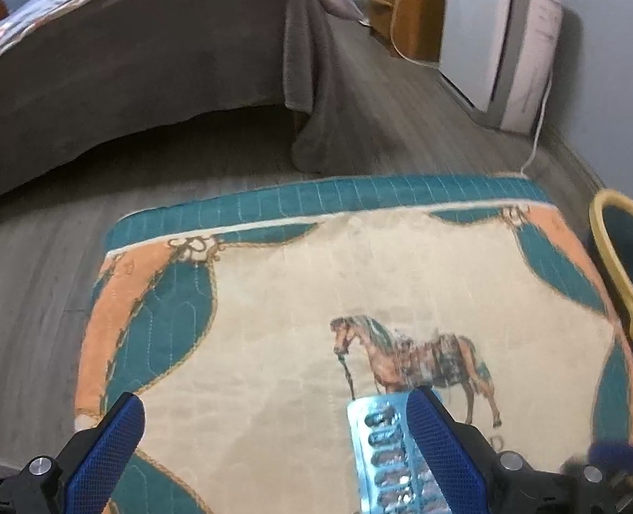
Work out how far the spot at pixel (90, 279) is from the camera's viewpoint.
about 55.2 cm
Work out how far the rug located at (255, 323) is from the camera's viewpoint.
about 24.7 cm
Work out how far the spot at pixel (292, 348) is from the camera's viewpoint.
about 23.6 cm
